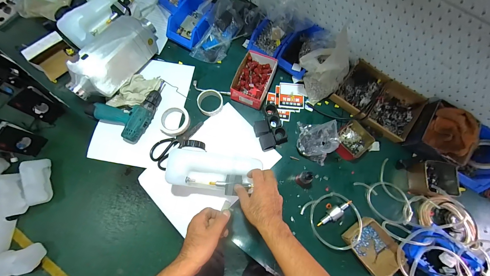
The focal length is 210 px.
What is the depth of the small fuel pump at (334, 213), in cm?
63.1
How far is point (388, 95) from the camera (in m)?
0.70
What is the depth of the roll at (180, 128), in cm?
71.0
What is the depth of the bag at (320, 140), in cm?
66.7
